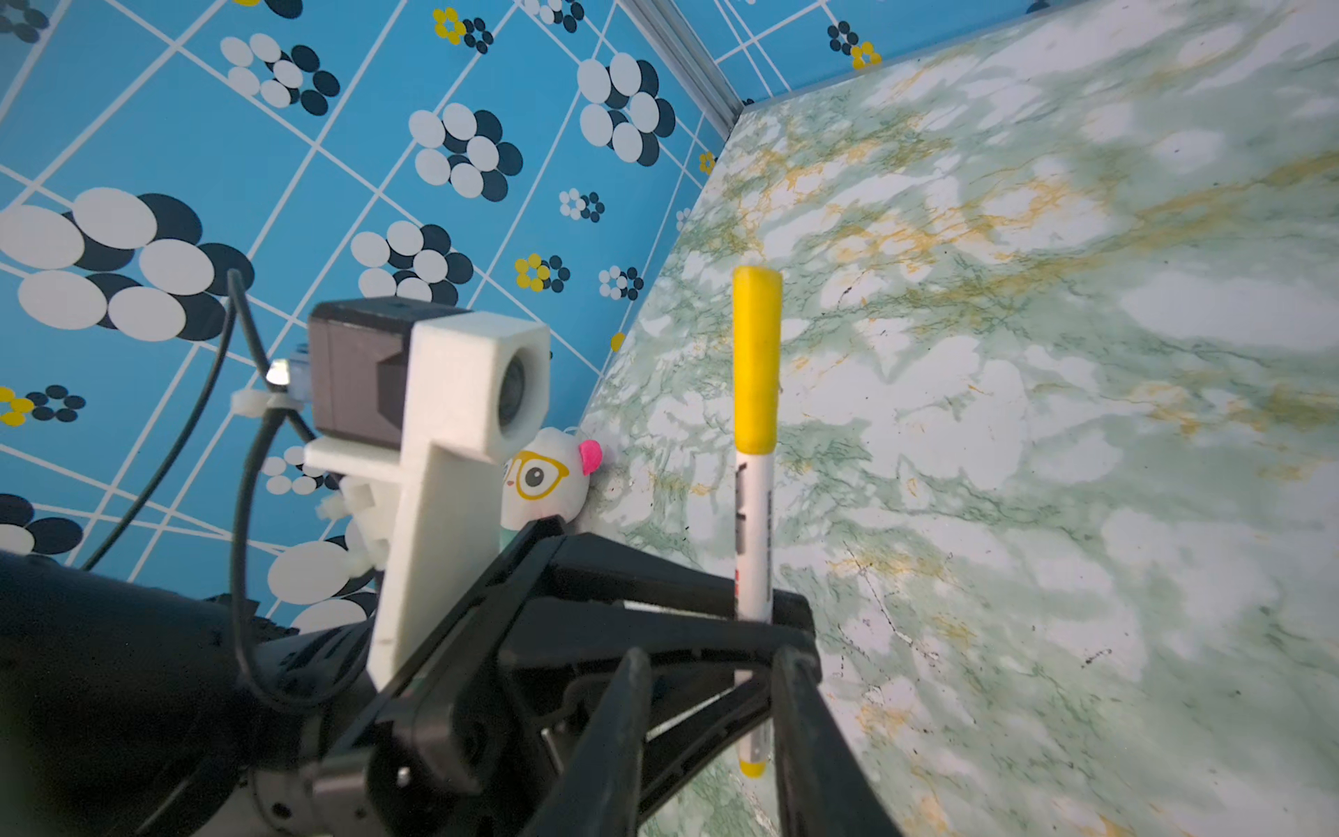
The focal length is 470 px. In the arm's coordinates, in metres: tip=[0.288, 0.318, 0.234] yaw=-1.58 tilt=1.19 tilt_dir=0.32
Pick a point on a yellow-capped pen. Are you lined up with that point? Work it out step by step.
Yellow-capped pen: at (755, 280)
Spot straight below the gripper: (973, 728)
Offset right in the image ≈ 0.031 m (as if seen from straight overhead; perspective puts the point's pixel left of the landing spot)
Offset up in the image ≈ 0.071 m
Image right, in the arm's axes = (cos(yaw), sin(yaw)) = (cos(-1.58), sin(-1.58)) = (-0.009, -1.000)
Image up, in the arm's axes = (-sin(yaw), cos(yaw)) = (1.000, -0.009)
Move = offset right × image right + offset up × image up = 0.031 × (-0.009, -1.000) + 0.071 × (1.000, -0.009) = (0.071, -0.032) m
Target = tip + move = (0.288, 0.318) + (0.071, -0.032) = (0.359, 0.286) m
Distance to move = √(0.071² + (-0.032)²) = 0.078 m
Lined up (within 0.02 m)? 0.078 ≥ 0.02, so no
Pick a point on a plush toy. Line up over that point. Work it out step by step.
Plush toy: at (546, 480)
Spot straight below the gripper: (973, 728)
Offset right in the image ≈ -0.340 m
Offset up in the image ≈ 0.211 m
Image right, in the arm's axes = (cos(yaw), sin(yaw)) = (cos(-1.58), sin(-1.58)) = (-0.009, -1.000)
Image up, in the arm's axes = (-sin(yaw), cos(yaw)) = (1.000, -0.009)
Move = offset right × image right + offset up × image up = -0.340 × (-0.009, -1.000) + 0.211 × (1.000, -0.009) = (0.214, 0.338) m
Target = tip + move = (0.288, 0.318) + (0.214, 0.338) = (0.502, 0.656) m
Distance to move = √(0.214² + 0.338²) = 0.400 m
Lined up before moving (within 0.02 m)? 0.400 ≥ 0.02, so no
